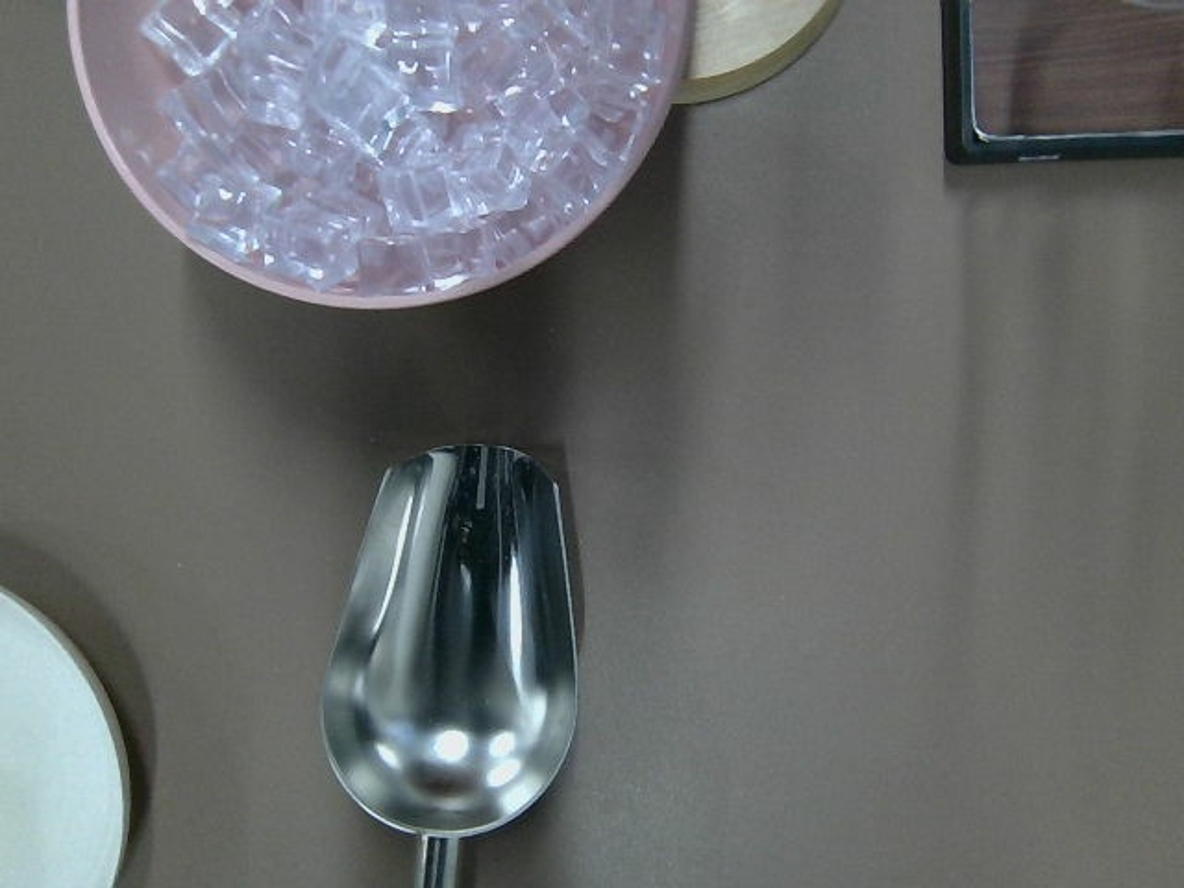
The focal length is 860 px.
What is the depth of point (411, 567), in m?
0.337
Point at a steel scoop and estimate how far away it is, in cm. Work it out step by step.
Pixel: (450, 683)
Edges: (330, 666), (574, 666)
Apparent size = 574 - 330 = 244 px
Real size ≈ 9.4 cm
Depth = focal length × real size / apparent size = 860 × 9.4 / 244 = 33.1 cm
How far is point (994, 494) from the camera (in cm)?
34.9
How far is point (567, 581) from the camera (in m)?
0.344
